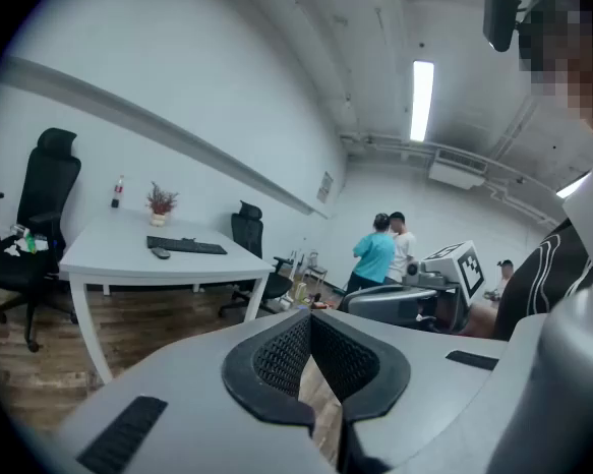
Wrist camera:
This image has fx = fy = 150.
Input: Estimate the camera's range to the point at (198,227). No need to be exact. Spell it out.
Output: One hundred thirty centimetres.
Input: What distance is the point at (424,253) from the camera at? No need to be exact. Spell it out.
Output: Two hundred thirty-eight centimetres.
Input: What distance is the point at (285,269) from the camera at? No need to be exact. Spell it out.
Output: Two hundred fifty-eight centimetres.
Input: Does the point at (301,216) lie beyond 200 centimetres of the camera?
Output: Yes.
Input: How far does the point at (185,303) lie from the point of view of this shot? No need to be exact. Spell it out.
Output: One hundred twenty-eight centimetres.
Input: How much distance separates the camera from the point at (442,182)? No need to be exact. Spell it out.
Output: Two hundred twenty-seven centimetres.
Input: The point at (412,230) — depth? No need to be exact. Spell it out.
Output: Two hundred fifty-six centimetres.
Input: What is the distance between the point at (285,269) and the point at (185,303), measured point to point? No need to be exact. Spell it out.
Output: One hundred fifty-nine centimetres.
